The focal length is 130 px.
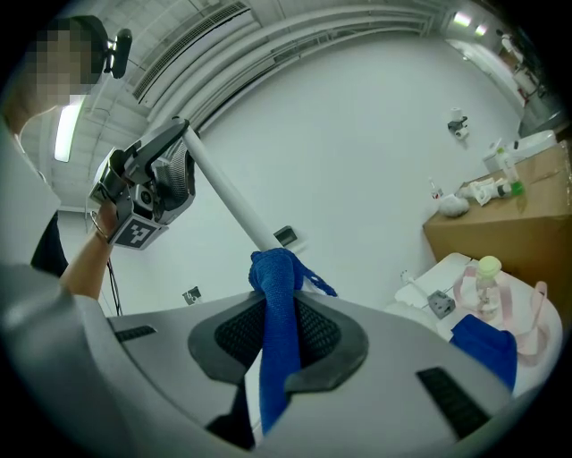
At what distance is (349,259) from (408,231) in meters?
0.438

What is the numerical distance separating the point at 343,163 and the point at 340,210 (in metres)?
0.330

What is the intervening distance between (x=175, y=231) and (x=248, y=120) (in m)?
1.461

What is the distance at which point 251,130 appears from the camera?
107.0cm

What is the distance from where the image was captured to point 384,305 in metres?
0.695

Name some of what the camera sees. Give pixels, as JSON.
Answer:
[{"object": "blue cloth", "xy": [275, 296]}]

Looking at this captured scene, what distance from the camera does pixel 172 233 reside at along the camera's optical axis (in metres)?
1.375

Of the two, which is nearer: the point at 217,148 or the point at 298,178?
the point at 298,178

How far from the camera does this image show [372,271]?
74.1cm

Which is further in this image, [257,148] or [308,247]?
[257,148]

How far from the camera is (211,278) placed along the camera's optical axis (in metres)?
1.136

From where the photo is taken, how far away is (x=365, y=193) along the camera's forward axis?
0.772 m

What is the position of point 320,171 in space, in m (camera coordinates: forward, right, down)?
(0.871, 0.257, -0.369)

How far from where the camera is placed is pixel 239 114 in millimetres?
1132

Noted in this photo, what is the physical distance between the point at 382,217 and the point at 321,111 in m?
0.944

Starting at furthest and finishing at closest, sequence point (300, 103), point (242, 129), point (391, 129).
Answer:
point (242, 129) → point (300, 103) → point (391, 129)

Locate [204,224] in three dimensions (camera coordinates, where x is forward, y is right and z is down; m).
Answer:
(1.185, -0.751, -0.010)

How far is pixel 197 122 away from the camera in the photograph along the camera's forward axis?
1.173 m
